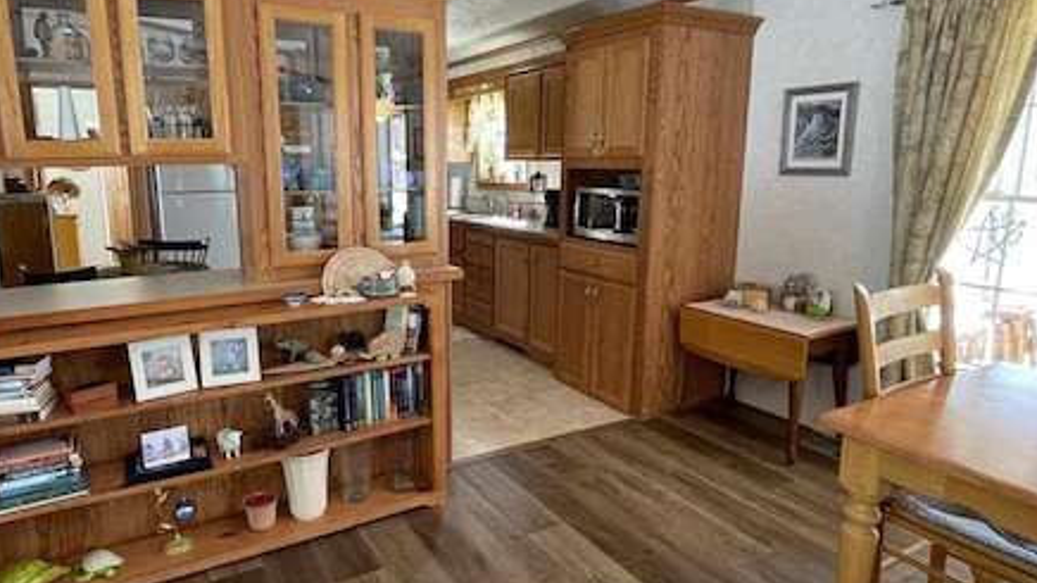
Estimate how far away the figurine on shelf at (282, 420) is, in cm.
230.1
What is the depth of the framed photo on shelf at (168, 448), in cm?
212.7
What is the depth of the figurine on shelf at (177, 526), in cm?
226.6
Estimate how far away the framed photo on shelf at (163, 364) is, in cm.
202.9
